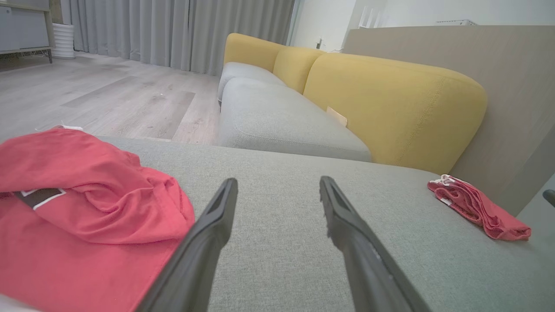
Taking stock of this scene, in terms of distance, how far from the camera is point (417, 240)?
1.031 feet

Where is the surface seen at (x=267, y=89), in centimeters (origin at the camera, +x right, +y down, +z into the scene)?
(-5.8, -43.4, 121.4)

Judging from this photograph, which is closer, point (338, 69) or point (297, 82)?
point (338, 69)

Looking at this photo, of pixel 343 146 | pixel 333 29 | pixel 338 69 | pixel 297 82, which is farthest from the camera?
pixel 333 29

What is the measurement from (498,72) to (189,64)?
3.648 metres

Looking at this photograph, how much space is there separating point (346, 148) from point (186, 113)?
135.6cm

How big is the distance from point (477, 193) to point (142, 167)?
61.2 centimetres

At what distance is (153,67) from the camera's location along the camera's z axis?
3.006 meters

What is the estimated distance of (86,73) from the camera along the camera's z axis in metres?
2.008

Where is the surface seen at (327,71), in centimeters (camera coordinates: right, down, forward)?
(32.1, -60.6, 135.9)

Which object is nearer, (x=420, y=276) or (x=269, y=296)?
(x=269, y=296)

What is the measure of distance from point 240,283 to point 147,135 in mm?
1245

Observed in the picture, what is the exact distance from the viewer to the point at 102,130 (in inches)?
44.22

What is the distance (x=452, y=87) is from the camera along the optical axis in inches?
26.37

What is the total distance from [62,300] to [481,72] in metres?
1.246

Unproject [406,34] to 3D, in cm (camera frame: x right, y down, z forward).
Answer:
(72.6, -73.9, 115.9)

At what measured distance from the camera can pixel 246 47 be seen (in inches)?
103.25

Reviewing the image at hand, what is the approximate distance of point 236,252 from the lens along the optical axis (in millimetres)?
230

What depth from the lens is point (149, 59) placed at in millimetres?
3148

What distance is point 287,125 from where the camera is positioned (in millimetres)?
757

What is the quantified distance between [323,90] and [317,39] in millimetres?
1289

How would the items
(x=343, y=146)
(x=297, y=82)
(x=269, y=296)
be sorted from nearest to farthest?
1. (x=269, y=296)
2. (x=343, y=146)
3. (x=297, y=82)
